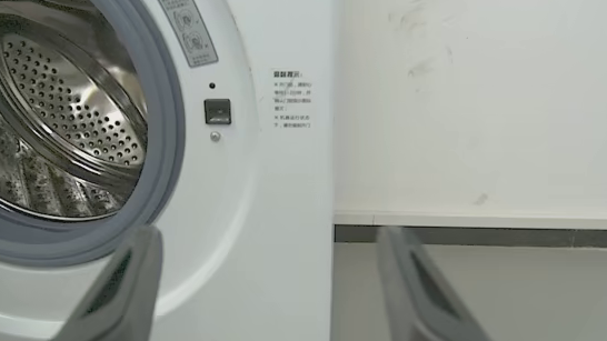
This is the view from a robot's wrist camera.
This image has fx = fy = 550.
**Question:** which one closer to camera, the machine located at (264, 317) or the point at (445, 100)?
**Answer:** the machine located at (264, 317)

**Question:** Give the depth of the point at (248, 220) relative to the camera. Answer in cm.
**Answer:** 48.5 centimeters

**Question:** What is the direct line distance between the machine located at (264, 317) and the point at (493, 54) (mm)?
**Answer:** 711 millimeters

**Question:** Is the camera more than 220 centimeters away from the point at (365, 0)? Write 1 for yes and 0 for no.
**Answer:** 0

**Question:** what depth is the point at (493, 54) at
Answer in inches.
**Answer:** 40.3 inches

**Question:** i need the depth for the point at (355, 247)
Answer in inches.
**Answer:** 45.9 inches

